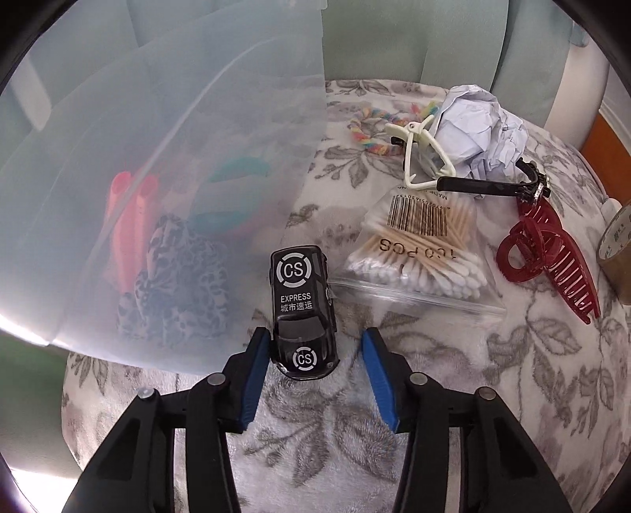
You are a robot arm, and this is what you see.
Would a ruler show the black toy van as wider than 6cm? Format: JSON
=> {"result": false}
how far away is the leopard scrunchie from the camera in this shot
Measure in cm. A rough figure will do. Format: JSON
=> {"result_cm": 10}
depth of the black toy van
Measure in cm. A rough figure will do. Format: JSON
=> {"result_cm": 12}
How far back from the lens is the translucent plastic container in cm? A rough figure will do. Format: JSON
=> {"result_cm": 8}
